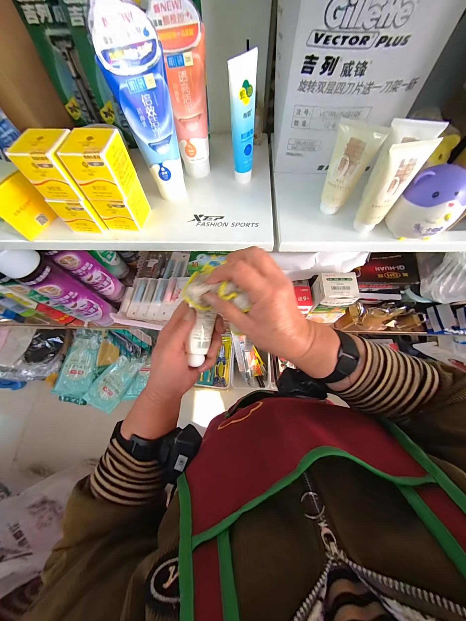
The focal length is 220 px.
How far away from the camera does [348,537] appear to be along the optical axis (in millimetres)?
152

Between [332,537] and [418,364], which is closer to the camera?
[332,537]

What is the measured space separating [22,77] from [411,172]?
1.749 feet

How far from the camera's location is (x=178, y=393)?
0.944 feet

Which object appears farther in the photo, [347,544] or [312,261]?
[312,261]

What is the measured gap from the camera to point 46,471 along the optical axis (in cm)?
108.7

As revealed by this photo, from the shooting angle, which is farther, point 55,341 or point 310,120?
point 55,341

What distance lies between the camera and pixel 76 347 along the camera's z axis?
106.1cm

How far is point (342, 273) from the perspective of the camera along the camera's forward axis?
515mm

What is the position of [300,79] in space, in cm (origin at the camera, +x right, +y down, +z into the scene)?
(8.2, -28.2, 26.5)

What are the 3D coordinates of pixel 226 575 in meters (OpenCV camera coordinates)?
(-0.004, 0.172, 0.141)

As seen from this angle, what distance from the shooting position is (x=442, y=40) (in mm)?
232

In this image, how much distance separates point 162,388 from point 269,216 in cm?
28.6

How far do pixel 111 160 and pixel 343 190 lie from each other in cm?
28.3

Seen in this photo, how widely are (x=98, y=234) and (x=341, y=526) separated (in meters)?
0.422

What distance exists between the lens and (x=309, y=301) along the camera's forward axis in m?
0.528

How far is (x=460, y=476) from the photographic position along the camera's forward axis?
166mm

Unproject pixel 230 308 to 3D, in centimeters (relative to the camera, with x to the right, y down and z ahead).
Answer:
(-0.2, -0.2, 23.9)

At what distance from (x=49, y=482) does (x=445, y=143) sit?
4.754ft

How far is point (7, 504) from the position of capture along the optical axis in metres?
0.741

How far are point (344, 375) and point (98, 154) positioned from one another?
360 mm

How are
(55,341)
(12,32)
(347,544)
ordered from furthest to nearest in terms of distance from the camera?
(55,341)
(12,32)
(347,544)

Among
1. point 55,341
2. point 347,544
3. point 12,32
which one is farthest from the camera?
point 55,341
